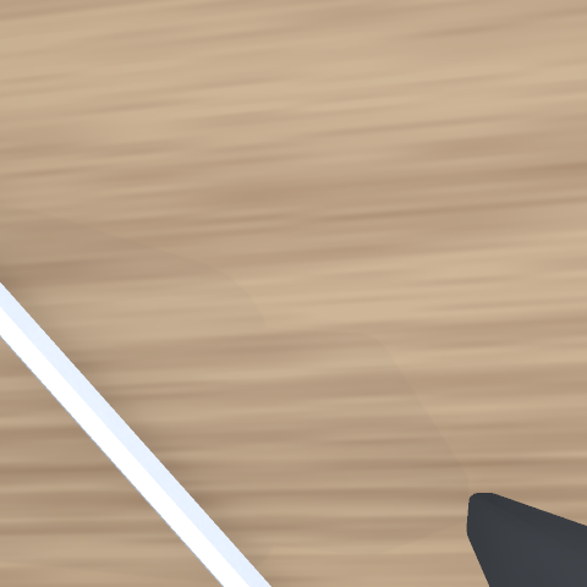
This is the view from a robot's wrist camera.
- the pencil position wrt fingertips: left by 1.0 inches, up by 0.7 inches, forward by 0.3 inches
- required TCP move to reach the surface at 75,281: left by 1.1 inches, up by 1.5 inches, forward by 0.7 inches
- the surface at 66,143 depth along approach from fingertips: 0.8 inches
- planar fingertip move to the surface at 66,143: left by 1.1 inches, up by 2.4 inches
